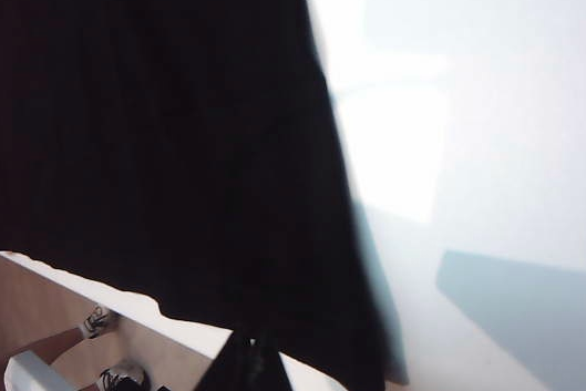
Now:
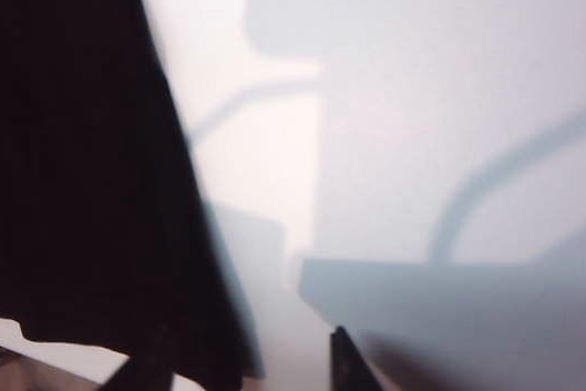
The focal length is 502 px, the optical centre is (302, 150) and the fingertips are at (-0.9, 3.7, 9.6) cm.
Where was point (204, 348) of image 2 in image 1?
[348, 345]
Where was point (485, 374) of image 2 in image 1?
out of view
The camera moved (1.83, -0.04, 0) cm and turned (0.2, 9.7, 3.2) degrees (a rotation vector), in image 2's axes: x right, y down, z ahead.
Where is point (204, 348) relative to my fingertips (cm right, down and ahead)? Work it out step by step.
Match in image 1: (348, 345)
Lens distortion: small
Corrected for the turn = (348, 345) rotated by (-0.2, -9.7, -3.2) degrees = (274, 346)
Parallax in x = 274 − 204 = 70 px
Pixels from centre = 274 − 302 = -28 px
Depth = (focal length × move right − pixels from centre × move ahead) / parallax = (502 × 1.83 − (-28) × 0) / 70 = (918.66 − 0) / 70 = 918.66 / 70 = 13.1 cm
Right of the camera = (x − centre x) × depth / focal length = (204 − 302) × 13.1 / 502 = -2.6 cm
Down from the camera = (y − centre y) × depth / focal length = (348 − 150) × 13.1 / 502 = 5.2 cm
From the fingertips = (right, down, depth) − fingertips = (-2.6, 5.2, 13.1) − (-0.9, 3.7, 9.6) = (-1.7, 1.5, 3.5) cm
Would closing now pinch that exact spot? no
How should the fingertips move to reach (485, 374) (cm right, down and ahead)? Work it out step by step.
Match in image 1: out of view, so can't triangulate
Depth by eye ≈ 9.8 cm
Right of the camera = (x − centre x) × depth / focal length = (485 − 302) × 9.8 / 502 = 3.6 cm
Down from the camera = (y − centre y) × depth / focal length = (374 − 150) × 9.8 / 502 = 4.4 cm
From the fingertips = (right, down, depth) − fingertips = (3.6, 4.4, 9.8) − (-0.9, 3.7, 9.6) = (4.5, 0.7, 0.2) cm
Would closing now pinch that exact spot? maybe
